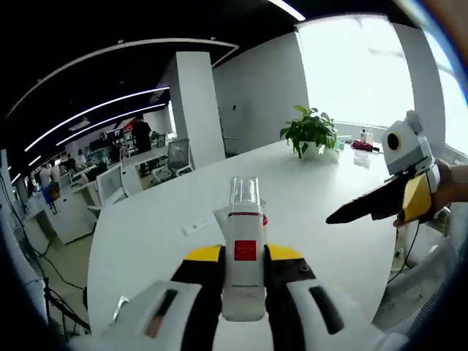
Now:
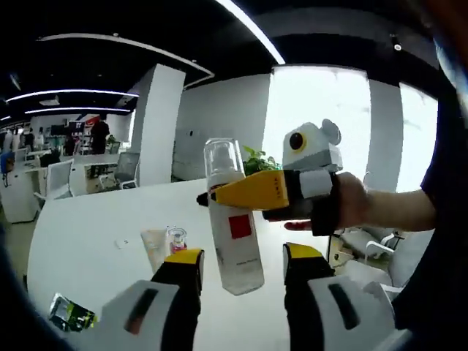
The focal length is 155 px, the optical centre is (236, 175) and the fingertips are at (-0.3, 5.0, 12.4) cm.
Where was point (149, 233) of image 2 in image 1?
[222, 211]
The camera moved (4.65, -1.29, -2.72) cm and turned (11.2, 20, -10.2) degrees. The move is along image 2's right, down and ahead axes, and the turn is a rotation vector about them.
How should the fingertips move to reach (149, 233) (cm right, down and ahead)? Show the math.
Same point in image 1: (222, 211)
Lens distortion: too large to triangulate
Depth ≈ 25.2 cm
Right of the camera ≈ -17.1 cm
Down from the camera ≈ 11.4 cm
Offset = (right, down, depth) − fingertips = (-17.1, 11.4, 25.2) − (-0.3, 5.0, 12.4) = (-16.8, 6.4, 12.8) cm
If I closed now, would that point be between the fingertips? no
